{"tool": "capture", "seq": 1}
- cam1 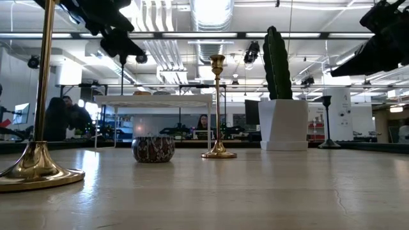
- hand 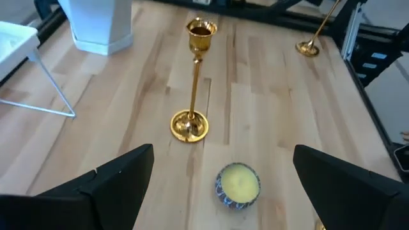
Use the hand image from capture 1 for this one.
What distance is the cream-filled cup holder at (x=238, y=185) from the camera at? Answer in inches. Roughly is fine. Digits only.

11

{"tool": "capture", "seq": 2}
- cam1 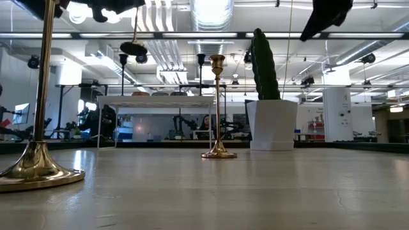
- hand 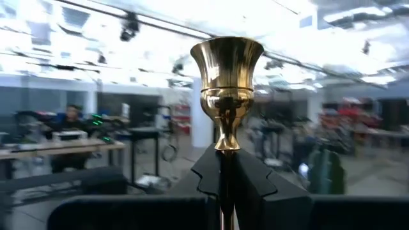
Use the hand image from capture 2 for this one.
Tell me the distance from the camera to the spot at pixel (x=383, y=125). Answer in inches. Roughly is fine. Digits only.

176

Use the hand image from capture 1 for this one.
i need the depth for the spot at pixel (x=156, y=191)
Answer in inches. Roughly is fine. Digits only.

12

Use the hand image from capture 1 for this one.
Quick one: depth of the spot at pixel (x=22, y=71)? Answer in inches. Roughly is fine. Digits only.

15

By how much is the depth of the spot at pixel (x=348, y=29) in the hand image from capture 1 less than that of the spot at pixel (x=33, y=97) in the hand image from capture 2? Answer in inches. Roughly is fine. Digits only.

118

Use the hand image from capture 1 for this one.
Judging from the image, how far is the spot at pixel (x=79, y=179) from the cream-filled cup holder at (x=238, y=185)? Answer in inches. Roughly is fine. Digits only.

10

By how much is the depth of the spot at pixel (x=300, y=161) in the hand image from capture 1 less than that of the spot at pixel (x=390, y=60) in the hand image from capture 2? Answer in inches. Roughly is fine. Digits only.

170

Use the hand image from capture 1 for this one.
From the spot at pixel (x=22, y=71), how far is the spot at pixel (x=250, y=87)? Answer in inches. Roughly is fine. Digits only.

17

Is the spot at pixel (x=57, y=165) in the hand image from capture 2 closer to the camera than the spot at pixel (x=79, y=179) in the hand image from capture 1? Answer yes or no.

No.

